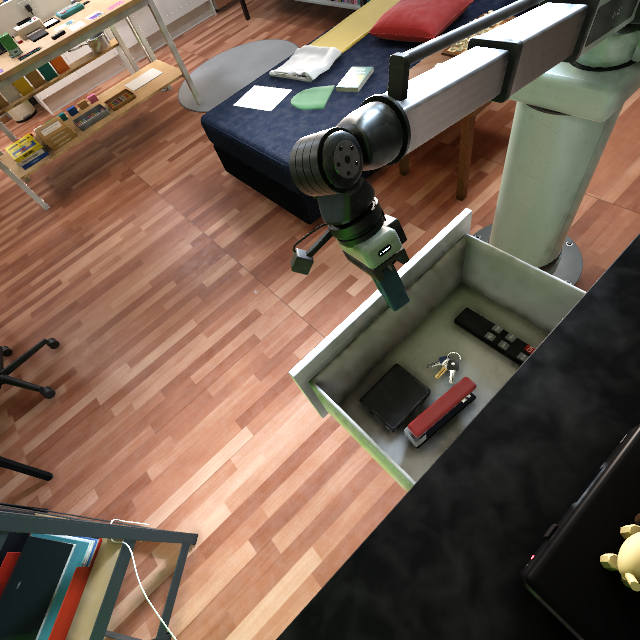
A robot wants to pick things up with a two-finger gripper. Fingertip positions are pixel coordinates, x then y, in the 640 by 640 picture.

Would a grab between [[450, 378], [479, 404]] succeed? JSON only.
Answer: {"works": false, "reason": "off_balance"}

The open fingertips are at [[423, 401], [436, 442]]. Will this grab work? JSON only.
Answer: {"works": true}

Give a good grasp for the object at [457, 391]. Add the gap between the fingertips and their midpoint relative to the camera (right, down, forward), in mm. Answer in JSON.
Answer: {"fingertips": [[423, 401], [451, 429]], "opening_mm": 67, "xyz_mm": [213, 173, 684]}

